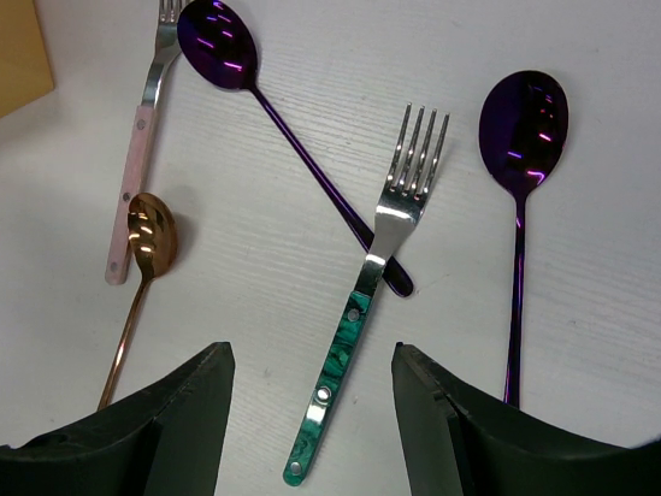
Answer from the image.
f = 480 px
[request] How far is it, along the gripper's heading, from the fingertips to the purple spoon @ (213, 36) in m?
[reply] It's 0.199 meters.
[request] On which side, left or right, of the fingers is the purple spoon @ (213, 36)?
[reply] Hmm, left.
